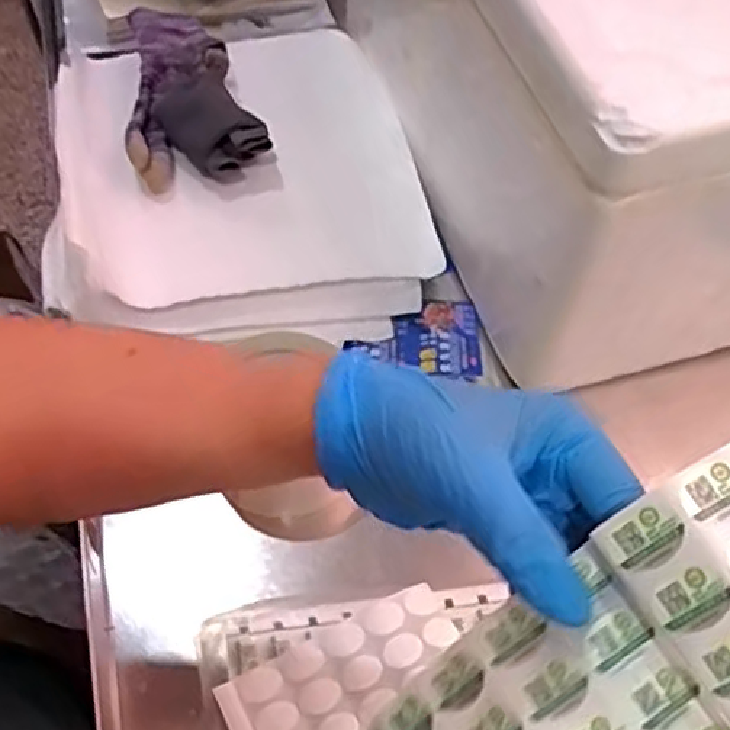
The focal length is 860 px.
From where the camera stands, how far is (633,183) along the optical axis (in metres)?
0.454

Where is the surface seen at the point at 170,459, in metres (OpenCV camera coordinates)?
(-0.078, 0.038, 0.337)

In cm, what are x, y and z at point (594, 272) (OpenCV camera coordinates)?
(13.6, -5.4, 51.9)

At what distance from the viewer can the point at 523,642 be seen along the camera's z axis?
0.284 meters

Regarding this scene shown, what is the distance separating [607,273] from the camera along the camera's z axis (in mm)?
523

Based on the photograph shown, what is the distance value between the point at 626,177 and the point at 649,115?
0.032m

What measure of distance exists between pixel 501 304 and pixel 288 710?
32.9 centimetres

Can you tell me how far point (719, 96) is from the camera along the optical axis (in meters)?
0.447

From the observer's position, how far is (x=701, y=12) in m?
0.491

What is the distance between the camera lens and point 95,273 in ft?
1.986

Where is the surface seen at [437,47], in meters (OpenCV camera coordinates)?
(0.050, -0.222, 0.616)

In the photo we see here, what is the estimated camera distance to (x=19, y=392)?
0.319 meters

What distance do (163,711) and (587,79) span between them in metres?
0.596

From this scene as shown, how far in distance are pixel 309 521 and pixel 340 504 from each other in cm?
2.5

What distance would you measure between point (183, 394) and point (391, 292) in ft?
1.109

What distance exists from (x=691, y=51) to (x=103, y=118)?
442 millimetres

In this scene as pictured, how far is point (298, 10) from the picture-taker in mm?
856

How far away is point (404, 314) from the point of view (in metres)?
0.656

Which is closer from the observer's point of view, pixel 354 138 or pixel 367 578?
pixel 367 578
